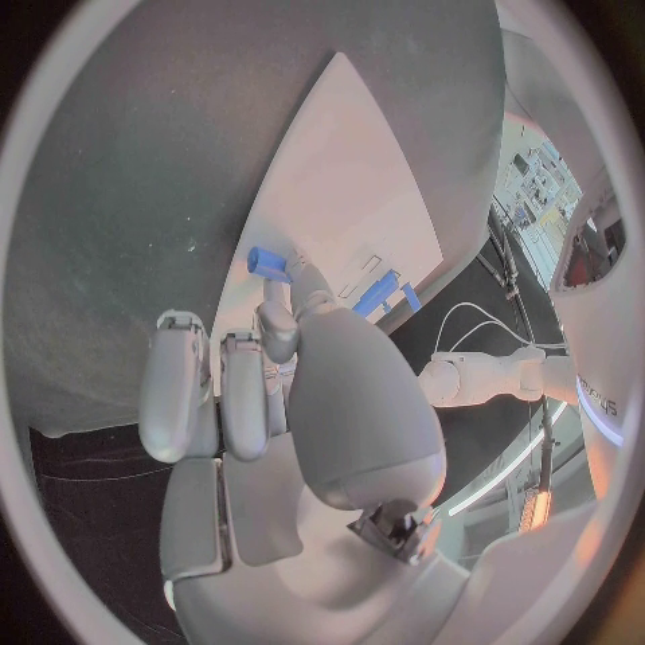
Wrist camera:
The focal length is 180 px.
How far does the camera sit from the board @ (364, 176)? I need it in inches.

Somewhere near 4.1 inches.

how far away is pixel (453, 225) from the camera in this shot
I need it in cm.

Roughly 22.4 centimetres.

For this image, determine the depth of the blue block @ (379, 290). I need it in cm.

Depth: 20.0 centimetres.

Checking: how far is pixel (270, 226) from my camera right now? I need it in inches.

It's roughly 4.1 inches from the lens.

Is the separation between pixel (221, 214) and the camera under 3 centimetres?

no

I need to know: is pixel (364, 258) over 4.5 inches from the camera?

yes

